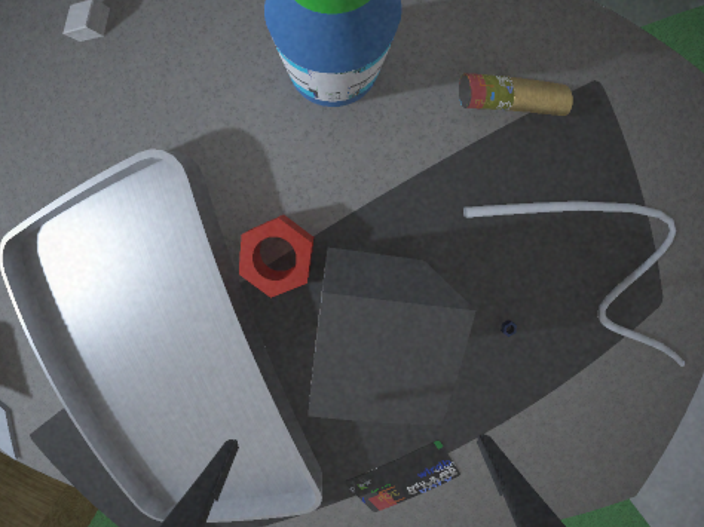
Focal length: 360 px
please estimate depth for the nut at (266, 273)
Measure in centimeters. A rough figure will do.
Somewhere near 20cm.
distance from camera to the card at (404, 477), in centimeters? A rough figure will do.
Around 26cm.
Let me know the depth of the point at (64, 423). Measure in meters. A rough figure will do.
The camera is 0.23m from the point at (64, 423).
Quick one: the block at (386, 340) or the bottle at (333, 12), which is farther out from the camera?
The block is more distant.
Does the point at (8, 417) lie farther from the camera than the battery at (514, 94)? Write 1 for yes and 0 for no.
1
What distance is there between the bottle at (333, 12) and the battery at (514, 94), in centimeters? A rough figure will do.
13cm or so.
